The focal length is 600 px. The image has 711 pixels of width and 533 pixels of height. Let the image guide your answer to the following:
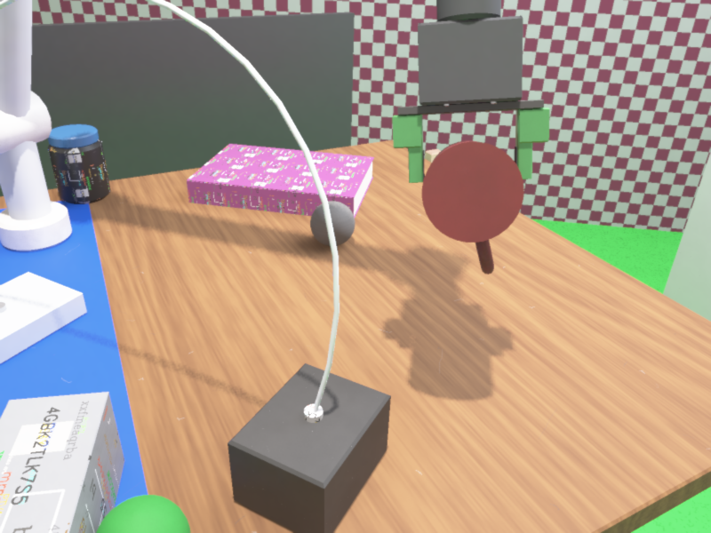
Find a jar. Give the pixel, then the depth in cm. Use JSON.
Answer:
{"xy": [78, 163], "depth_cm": 81.7}

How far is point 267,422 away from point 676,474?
31.4cm

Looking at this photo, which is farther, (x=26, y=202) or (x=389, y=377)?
(x=26, y=202)

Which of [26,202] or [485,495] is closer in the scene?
[485,495]

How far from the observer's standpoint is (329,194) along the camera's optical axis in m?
0.823

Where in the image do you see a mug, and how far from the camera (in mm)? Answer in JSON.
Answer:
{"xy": [473, 194], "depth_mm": 413}

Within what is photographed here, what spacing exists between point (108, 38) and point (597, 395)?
934 mm

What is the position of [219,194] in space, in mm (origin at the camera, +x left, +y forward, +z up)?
(193, 852, 103)

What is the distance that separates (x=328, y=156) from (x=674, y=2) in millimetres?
2222

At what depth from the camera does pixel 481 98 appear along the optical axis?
0.434 meters

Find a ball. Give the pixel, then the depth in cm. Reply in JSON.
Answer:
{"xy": [339, 222], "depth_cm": 73.0}

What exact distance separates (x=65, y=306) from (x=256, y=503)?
1.015ft

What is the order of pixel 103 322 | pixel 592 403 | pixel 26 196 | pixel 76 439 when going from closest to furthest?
1. pixel 76 439
2. pixel 592 403
3. pixel 103 322
4. pixel 26 196

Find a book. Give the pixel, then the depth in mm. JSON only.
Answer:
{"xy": [279, 179], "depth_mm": 863}

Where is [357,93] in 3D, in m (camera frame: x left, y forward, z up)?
(-0.011, 2.846, 0.821)

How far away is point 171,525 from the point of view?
35.4cm

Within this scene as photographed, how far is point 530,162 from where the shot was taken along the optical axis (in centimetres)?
45.0

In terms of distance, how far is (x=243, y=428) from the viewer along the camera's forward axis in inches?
15.99

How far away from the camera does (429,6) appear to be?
102.83 inches

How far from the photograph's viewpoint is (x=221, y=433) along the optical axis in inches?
18.99

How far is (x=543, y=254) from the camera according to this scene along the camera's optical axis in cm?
76.2
